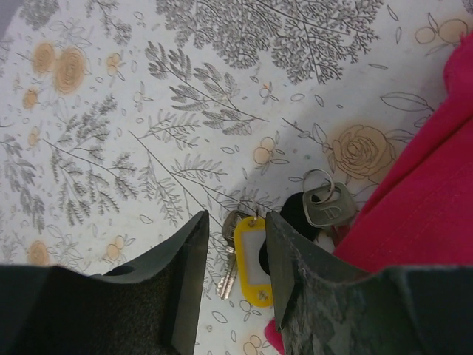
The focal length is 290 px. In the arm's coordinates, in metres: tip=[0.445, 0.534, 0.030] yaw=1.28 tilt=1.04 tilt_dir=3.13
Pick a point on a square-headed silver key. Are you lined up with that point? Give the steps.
Square-headed silver key: at (329, 205)
Going straight down, the gripper lands at: (248, 216)
Error right in the picture ~ 0.044 m
Error up in the picture ~ 0.006 m
Picture right, in the arm's axes = (cos(yaw), sin(yaw)) = (cos(1.28), sin(1.28)) = (0.287, 0.958)
Picture up, in the arm's axes = (-sin(yaw), cos(yaw)) = (-0.958, 0.287)
Move = error right * picture right + error up * picture up = 0.044 * (0.287, 0.958) + 0.006 * (-0.958, 0.287) = (0.007, 0.044) m
New position = tip + move = (0.445, 0.534) + (0.007, 0.044) = (0.452, 0.578) m
Distance to move = sqrt(0.007**2 + 0.044**2) = 0.045 m
Lined up (within 0.02 m)? 0.045 >= 0.02, so no
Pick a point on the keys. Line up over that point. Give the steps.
Keys: at (255, 259)
Going straight down, the gripper lands at: (248, 216)
Error right in the picture ~ 0.003 m
Error up in the picture ~ -0.024 m
Picture right, in the arm's axes = (cos(yaw), sin(yaw)) = (cos(1.28), sin(1.28)) = (0.287, 0.958)
Picture up, in the arm's axes = (-sin(yaw), cos(yaw)) = (-0.958, 0.287)
Move = error right * picture right + error up * picture up = 0.003 * (0.287, 0.958) + (-0.024) * (-0.958, 0.287) = (0.024, -0.004) m
New position = tip + move = (0.445, 0.534) + (0.024, -0.004) = (0.469, 0.530) m
Distance to move = sqrt(0.024**2 + (-0.004)**2) = 0.024 m
Lined up before the move (within 0.02 m)? 0.024 >= 0.02, so no
